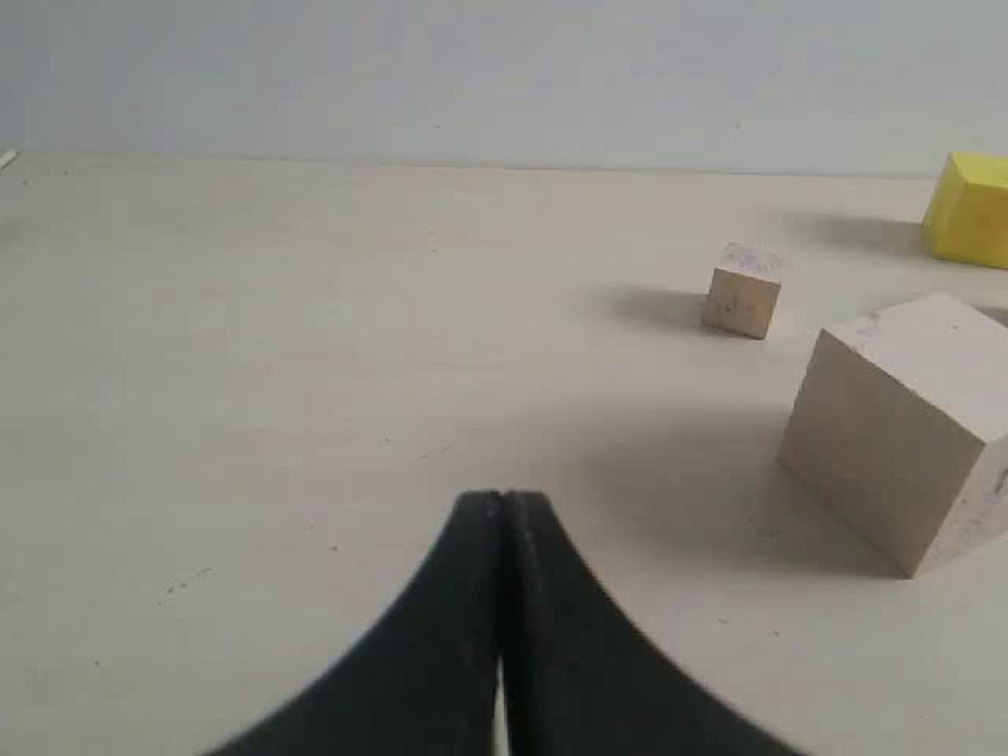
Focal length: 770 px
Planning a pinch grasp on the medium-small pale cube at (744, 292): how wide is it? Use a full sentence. For the medium-small pale cube at (744, 292), the width is 37 millimetres.
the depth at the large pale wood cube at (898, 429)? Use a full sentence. The distance from the camera to the large pale wood cube at (898, 429) is 316 millimetres.
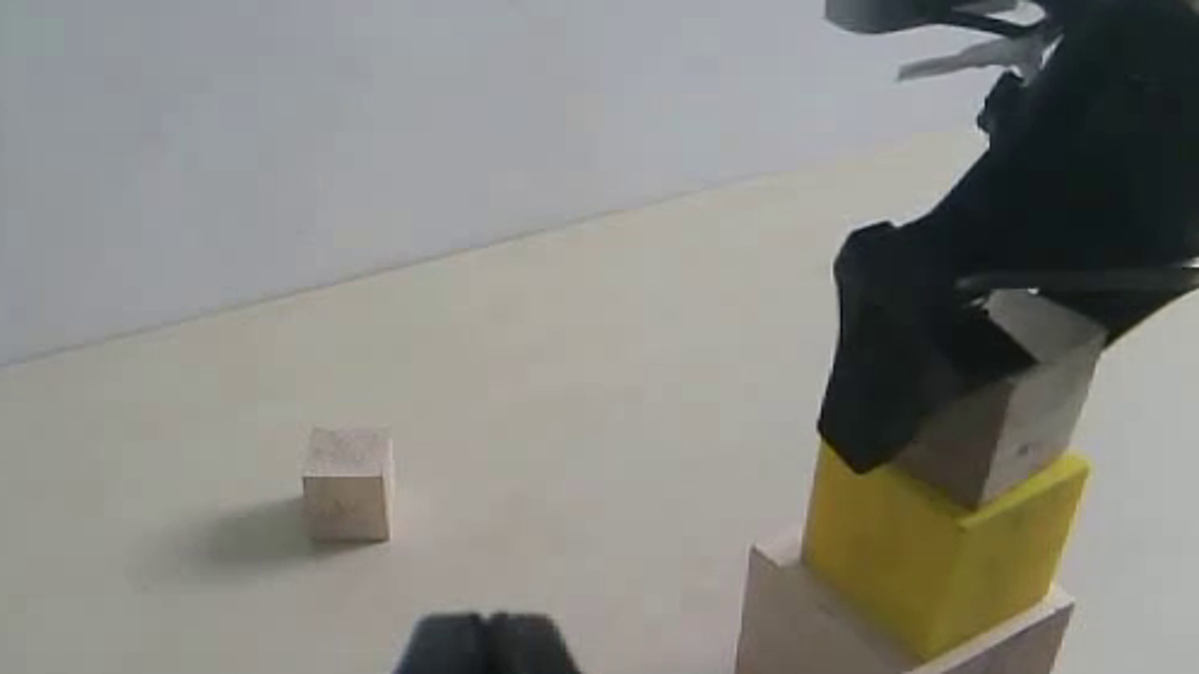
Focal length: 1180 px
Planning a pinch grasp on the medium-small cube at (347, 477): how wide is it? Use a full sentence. For the medium-small cube at (347, 477), the width is 41 millimetres.
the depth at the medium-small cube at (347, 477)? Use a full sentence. The distance from the camera to the medium-small cube at (347, 477) is 550 millimetres.
